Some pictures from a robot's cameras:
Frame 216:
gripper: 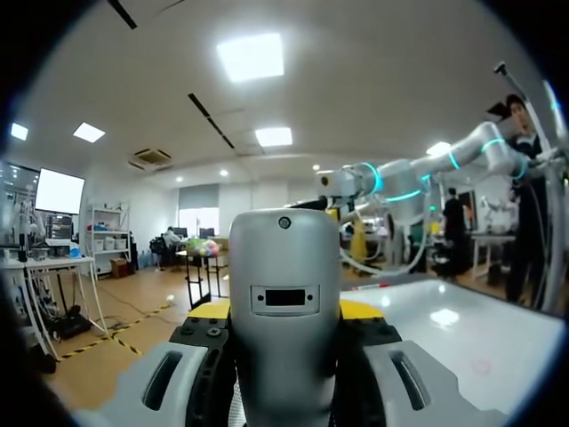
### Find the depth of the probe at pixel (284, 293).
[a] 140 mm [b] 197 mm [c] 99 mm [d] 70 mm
d

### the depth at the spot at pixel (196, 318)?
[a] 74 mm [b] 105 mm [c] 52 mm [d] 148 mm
a

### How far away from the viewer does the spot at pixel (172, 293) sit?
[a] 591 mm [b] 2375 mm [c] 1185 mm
b

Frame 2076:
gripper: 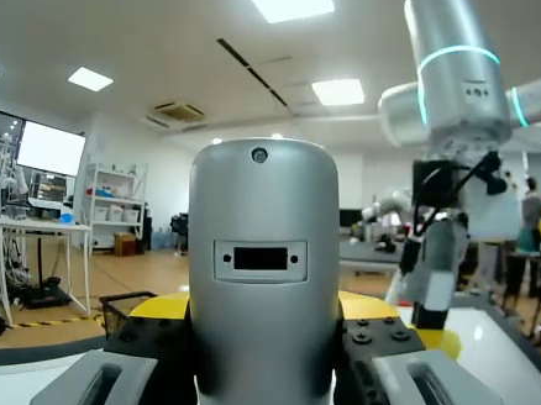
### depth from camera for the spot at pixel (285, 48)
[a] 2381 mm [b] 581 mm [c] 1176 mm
a

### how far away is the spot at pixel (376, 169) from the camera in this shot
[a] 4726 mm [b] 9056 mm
a

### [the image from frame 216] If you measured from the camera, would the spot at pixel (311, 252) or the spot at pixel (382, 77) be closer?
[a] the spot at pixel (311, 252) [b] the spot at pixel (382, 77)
a

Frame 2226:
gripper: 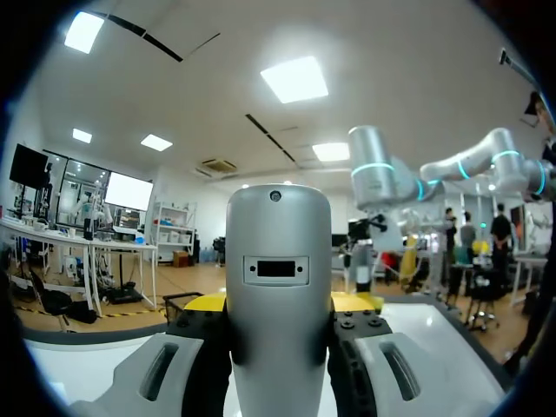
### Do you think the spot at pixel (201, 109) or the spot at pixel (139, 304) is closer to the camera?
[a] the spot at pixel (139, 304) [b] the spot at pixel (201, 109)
a

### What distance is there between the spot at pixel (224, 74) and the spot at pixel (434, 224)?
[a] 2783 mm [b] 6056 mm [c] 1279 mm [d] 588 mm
a

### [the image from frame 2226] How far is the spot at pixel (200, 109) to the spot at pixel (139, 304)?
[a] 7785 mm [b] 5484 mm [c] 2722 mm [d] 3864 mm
c

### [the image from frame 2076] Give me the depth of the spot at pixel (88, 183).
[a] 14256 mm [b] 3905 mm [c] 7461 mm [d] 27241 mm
b

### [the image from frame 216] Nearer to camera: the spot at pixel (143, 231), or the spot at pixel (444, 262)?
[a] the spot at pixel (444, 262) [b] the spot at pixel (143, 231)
a

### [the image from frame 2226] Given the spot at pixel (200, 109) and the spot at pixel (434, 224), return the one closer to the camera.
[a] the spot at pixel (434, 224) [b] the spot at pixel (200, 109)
a

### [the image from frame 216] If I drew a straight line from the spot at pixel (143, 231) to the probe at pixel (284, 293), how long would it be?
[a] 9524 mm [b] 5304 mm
b

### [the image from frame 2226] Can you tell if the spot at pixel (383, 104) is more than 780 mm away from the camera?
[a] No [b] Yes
b

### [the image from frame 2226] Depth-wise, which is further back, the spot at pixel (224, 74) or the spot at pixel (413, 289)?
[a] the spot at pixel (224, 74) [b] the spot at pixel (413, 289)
b

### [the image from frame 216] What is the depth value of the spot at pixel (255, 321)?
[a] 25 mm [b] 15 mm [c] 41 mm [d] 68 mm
d

